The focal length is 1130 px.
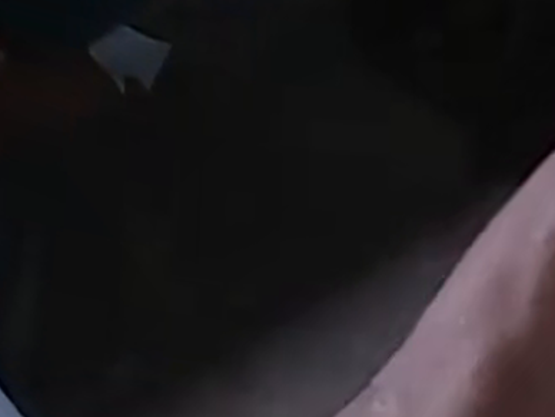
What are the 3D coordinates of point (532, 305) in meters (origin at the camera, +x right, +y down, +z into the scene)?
(0.076, 0.029, 0.330)

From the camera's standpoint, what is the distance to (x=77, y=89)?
6.581ft

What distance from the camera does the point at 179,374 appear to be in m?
1.44

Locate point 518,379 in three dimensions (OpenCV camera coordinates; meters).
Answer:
(0.070, 0.049, 0.322)

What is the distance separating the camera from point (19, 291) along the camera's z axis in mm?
1393

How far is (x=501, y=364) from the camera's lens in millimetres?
319

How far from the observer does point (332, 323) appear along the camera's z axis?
1.44 m

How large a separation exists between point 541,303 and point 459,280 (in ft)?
0.10

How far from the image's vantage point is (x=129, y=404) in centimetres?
143.6

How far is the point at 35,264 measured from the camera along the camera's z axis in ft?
4.52

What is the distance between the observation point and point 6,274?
4.652ft

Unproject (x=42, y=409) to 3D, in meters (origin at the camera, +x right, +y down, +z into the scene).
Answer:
(-0.293, 0.251, 1.423)

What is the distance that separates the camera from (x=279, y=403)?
4.819 ft
